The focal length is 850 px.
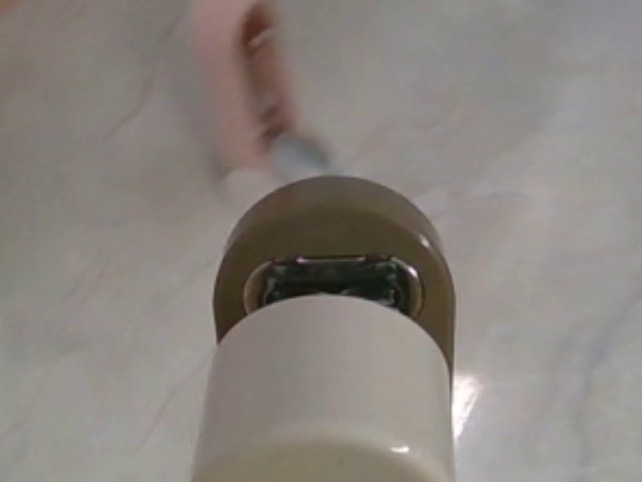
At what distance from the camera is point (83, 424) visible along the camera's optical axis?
9.45 inches

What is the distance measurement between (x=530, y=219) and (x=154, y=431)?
16.4 centimetres

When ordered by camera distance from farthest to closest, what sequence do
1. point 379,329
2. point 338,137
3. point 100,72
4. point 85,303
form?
point 338,137
point 100,72
point 85,303
point 379,329

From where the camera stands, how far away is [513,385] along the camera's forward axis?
29.9 centimetres

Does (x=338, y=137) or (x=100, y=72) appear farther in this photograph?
(x=338, y=137)

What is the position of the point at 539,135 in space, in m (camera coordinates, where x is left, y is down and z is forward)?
(-0.087, -0.042, 0.340)

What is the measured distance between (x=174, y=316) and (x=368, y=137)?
9.9cm

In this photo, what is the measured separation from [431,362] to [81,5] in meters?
0.243

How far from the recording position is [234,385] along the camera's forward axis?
0.225ft

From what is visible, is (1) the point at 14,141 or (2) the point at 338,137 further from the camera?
(2) the point at 338,137

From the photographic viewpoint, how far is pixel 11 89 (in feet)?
0.865

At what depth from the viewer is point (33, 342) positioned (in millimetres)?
242

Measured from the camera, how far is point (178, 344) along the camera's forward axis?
0.847 ft

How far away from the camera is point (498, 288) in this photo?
310mm

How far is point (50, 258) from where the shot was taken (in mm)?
252

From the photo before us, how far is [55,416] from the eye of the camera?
238 millimetres

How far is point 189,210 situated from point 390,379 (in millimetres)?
213

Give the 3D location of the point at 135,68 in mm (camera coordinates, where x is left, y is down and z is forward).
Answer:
(60, -56, 282)

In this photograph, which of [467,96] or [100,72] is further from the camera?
[467,96]

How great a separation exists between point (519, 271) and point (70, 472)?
174 millimetres

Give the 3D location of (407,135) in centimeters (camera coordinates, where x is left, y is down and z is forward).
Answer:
(-3.2, -3.8, 31.5)

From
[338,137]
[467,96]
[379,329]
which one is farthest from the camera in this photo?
[467,96]

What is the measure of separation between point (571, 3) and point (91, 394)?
10.25 inches
